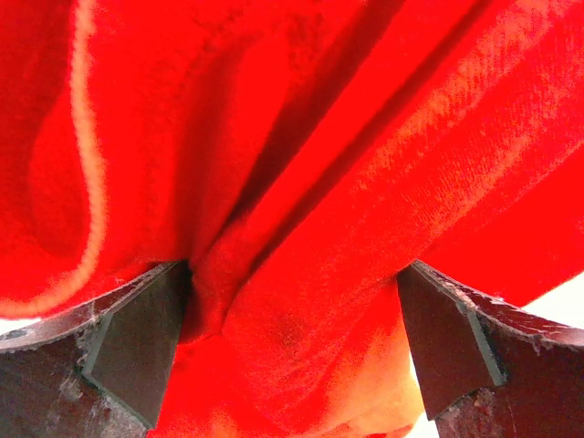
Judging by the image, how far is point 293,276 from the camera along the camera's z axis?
113mm

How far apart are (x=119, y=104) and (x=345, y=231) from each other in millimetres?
70

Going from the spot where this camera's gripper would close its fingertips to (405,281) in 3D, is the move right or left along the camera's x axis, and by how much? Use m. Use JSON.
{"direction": "right", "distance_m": 0.043}

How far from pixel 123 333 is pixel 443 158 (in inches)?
3.82

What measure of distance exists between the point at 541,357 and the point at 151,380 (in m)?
0.10

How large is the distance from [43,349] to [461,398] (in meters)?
0.09

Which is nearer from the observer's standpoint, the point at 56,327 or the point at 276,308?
the point at 56,327

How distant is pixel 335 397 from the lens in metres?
0.15

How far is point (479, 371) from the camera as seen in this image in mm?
81

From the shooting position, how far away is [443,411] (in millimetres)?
102

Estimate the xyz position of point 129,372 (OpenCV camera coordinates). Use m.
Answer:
(-0.045, 0.041, 0.093)

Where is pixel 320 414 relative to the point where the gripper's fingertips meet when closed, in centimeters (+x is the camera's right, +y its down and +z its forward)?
(1.3, 6.7, 0.6)

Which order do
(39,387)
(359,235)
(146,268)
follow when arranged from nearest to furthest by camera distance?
(39,387) → (359,235) → (146,268)

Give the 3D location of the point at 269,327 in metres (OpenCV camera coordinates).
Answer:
(-0.010, 0.038, 0.124)

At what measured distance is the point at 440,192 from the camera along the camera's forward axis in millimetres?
101

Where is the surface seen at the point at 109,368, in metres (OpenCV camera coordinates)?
(-0.045, 0.036, 0.084)

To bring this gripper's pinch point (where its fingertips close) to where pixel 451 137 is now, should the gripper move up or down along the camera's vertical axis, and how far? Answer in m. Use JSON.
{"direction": "up", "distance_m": 0.041}

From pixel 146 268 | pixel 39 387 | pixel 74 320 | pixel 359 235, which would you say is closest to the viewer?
pixel 39 387

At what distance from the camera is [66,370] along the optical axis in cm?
6.8

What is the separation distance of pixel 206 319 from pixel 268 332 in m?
0.03

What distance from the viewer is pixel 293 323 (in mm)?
122

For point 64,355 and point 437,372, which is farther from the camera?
point 437,372

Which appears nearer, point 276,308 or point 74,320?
point 74,320

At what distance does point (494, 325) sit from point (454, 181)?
40 millimetres

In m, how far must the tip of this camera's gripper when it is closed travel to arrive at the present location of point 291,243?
0.04

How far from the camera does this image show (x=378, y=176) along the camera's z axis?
97 mm

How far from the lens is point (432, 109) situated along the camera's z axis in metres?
0.09
